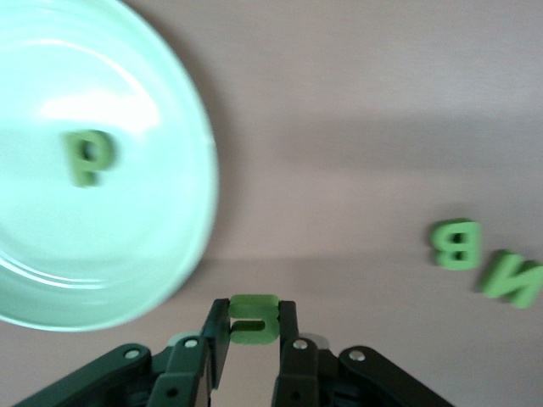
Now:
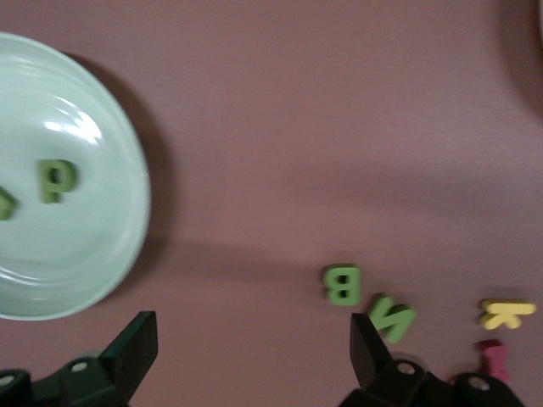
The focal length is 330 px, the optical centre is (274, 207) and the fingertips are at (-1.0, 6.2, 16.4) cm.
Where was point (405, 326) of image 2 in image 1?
[537, 286]
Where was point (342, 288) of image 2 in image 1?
[458, 249]
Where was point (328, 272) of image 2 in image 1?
[438, 230]
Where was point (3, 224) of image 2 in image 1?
[31, 217]
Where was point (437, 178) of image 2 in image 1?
out of view
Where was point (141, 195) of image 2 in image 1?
[204, 167]
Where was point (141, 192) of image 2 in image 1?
[204, 164]
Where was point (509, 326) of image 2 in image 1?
out of view
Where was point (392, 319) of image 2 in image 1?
[519, 280]
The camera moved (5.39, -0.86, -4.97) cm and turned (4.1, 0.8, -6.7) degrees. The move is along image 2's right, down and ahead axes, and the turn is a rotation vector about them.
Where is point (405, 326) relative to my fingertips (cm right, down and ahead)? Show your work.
In image 1: (537, 286)
Lens distortion: small
With the camera's turn undone = (537, 286) rotated by (-4.1, -0.8, 6.7) degrees = (523, 341)
Shift in x = 523 − 405 = 118 px
Pixels from centre = 523 − 274 = 249 px
Depth = (focal length × move right − pixels from centre × move ahead) ÷ shift = (330 × 5.39 − 249 × (-4.97)) ÷ 118 = (1778.7 − (-1237.53)) ÷ 118 = 3016.23 ÷ 118 = 25.6 cm
Right of the camera ≈ 10.3 cm
Down from the camera ≈ 9.3 cm
Offset = (right, down, depth) − fingertips = (10.3, 9.3, 25.6) − (-1.0, 6.2, 16.4) = (11.3, 3.1, 9.2) cm
Would the fingertips close on that exact spot? no
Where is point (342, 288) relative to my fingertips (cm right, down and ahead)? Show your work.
In image 1: (458, 249)
Lens distortion: small
With the camera's turn undone = (458, 249) rotated by (-4.1, -0.8, 6.7) degrees = (447, 294)
Shift in x = 447 − 342 = 105 px
Pixels from centre = 447 − 274 = 173 px
Depth = (focal length × move right − pixels from centre × move ahead) ÷ shift = (330 × 5.39 − 173 × (-4.97)) ÷ 105 = (1778.7 − (-859.81)) ÷ 105 = 2638.51 ÷ 105 = 25.1 cm
Right of the camera = (x − centre x) × depth ÷ focal length = (342 − 274) × 25.1 ÷ 330 = 5.2 cm
Down from the camera = (y − centre y) × depth ÷ focal length = (288 − 207) × 25.1 ÷ 330 = 6.2 cm
Offset = (right, down, depth) − fingertips = (5.2, 6.2, 25.1) − (-1.0, 6.2, 16.4) = (6.2, 0.0, 8.7) cm
Would the fingertips close on that exact spot? no
